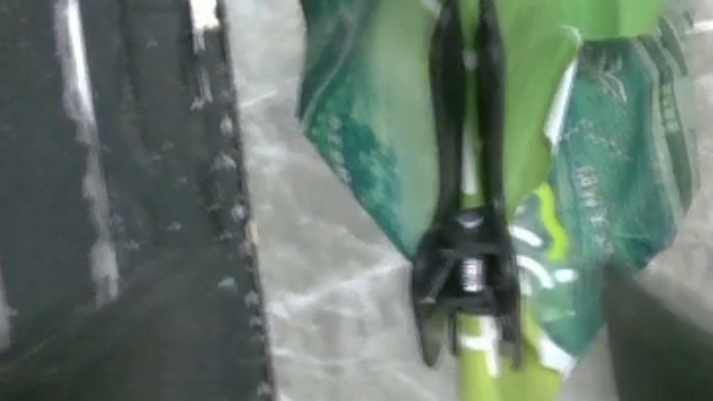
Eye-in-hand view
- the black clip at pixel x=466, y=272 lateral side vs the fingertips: right
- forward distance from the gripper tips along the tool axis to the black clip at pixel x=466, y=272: 7 mm
